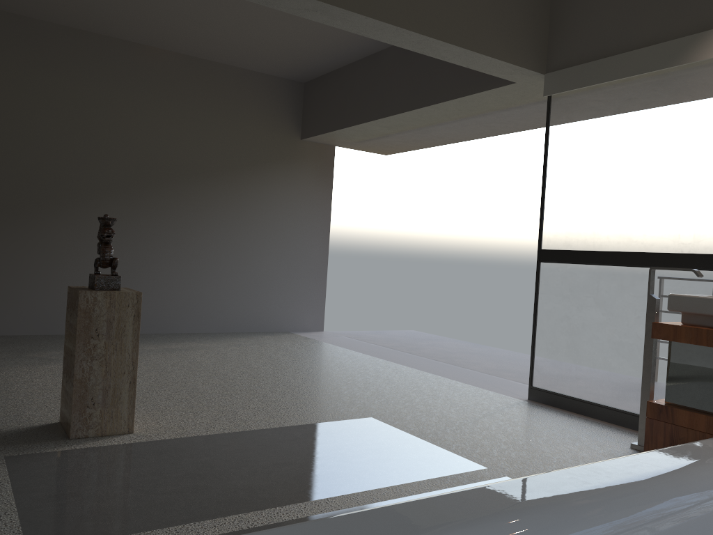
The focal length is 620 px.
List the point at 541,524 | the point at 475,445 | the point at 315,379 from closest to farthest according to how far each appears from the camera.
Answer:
the point at 541,524, the point at 475,445, the point at 315,379

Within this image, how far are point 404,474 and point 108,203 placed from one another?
15.5 ft

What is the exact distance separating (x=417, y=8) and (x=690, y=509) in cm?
320

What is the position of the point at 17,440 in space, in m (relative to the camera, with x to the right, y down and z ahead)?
(-1.55, 0.82, 2.83)

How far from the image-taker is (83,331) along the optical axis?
290 centimetres

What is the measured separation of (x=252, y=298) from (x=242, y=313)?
0.69 feet

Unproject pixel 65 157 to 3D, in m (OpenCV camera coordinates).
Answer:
(-2.84, -1.02, 6.03)

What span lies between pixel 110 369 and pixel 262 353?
2778mm

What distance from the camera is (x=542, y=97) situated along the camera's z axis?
4.95 meters

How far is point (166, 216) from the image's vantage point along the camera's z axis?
6.59m

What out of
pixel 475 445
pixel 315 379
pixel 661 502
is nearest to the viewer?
pixel 661 502

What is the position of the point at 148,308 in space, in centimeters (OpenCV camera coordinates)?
(-219, 50, 652)

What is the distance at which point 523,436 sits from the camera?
3449 millimetres

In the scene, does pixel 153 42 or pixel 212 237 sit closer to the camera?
pixel 153 42

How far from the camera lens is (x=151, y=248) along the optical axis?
21.4 ft

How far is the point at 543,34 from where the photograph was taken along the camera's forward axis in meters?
4.34

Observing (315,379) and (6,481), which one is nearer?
(6,481)

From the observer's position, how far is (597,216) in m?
6.53

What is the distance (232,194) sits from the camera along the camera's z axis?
22.9ft

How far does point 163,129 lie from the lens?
257 inches

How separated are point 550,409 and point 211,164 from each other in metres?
4.46

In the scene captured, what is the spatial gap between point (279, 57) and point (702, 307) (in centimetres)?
494

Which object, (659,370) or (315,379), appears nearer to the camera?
(315,379)
